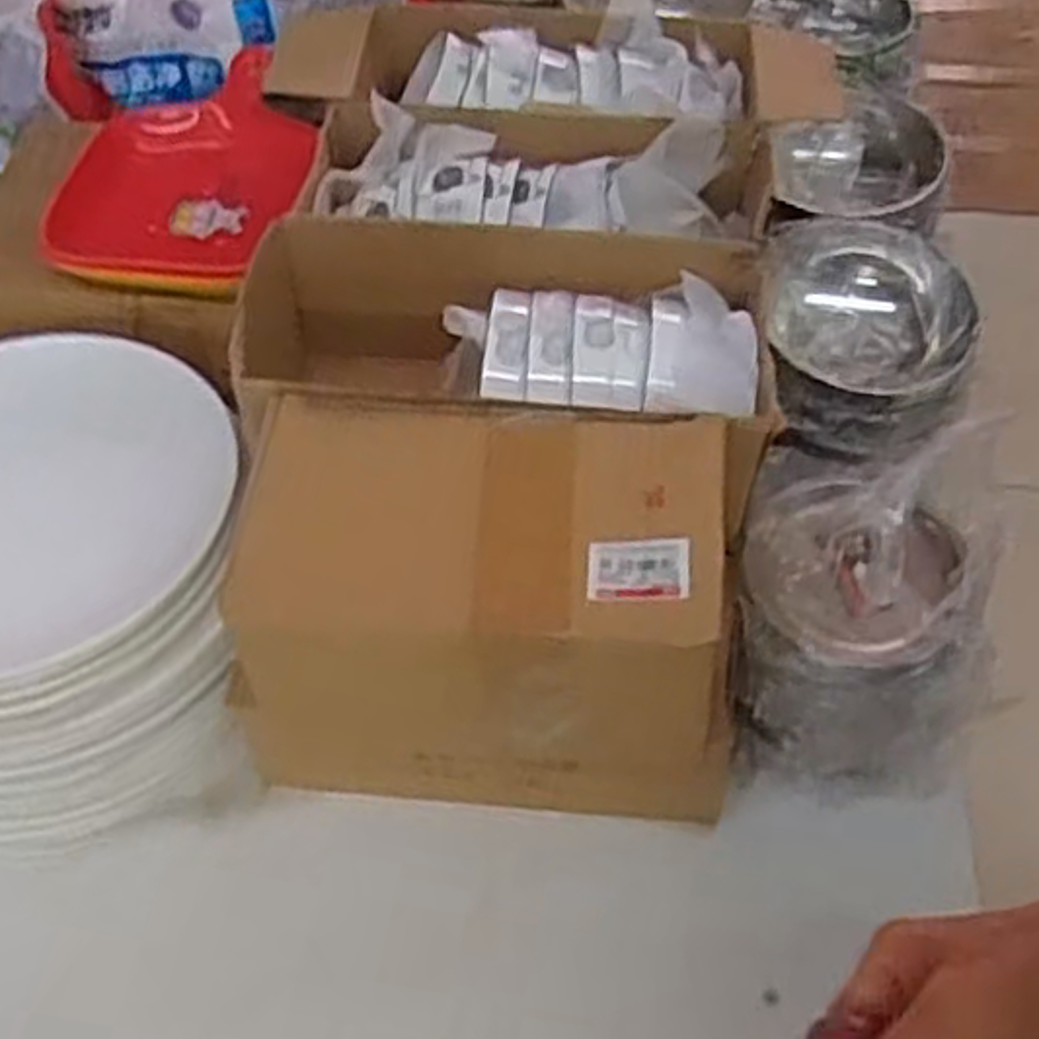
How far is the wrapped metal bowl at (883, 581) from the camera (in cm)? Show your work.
Opposite edges: (869, 462), (866, 790)
True size ≈ 19.1 cm
Size in pixels = √((869 − 866)² + (790 − 462)²) = 328 px
Focal length ≈ 1290 px
Depth = focal length × true size / size in pixels = 1290 × 19.1 / 328 = 75.1 cm
